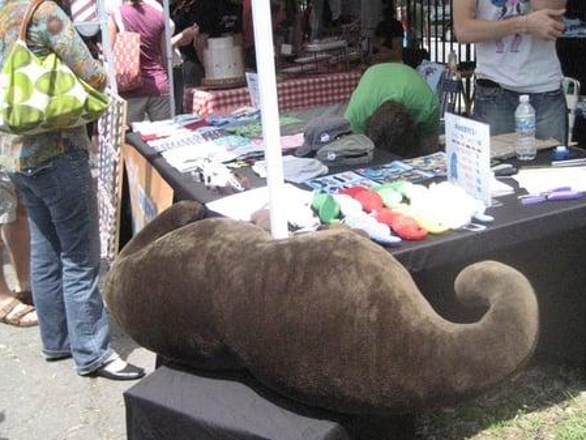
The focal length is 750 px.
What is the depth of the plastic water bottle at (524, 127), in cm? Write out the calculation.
Edges: (524, 94), (526, 160)
Physical size across the view ≈ 25.0 cm
Size in pixels = √((526 − 524)² + (160 − 94)²) = 66 px
Distance from the camera = focal length × physical size ÷ size in pixels = 750 × 25.0 ÷ 66 = 284.1 cm
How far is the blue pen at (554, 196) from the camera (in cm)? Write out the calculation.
Edges: (519, 200), (580, 191)
Physical size across the view ≈ 19.0 cm
Size in pixels = √((580 − 519)² + (200 − 191)²) = 62 px
Distance from the camera = focal length × physical size ÷ size in pixels = 750 × 19.0 ÷ 62 = 229.8 cm
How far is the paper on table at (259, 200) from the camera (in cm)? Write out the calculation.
Edges: (208, 208), (312, 196)
Physical size across the view ≈ 34.2 cm
Size in pixels = √((312 − 208)² + (208 − 196)²) = 105 px
Distance from the camera = focal length × physical size ÷ size in pixels = 750 × 34.2 ÷ 105 = 244.3 cm
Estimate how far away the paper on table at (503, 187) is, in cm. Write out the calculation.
Edges: (491, 188), (514, 188)
Physical size across the view ≈ 7.4 cm
Size in pixels = 514 − 491 = 23 px
Distance from the camera = focal length × physical size ÷ size in pixels = 750 × 7.4 ÷ 23 = 241.3 cm
